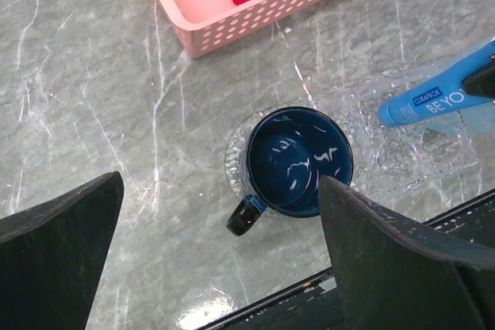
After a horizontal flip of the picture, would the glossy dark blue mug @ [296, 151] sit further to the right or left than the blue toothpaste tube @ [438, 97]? right
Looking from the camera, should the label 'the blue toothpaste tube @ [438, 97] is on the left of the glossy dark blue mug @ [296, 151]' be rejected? yes
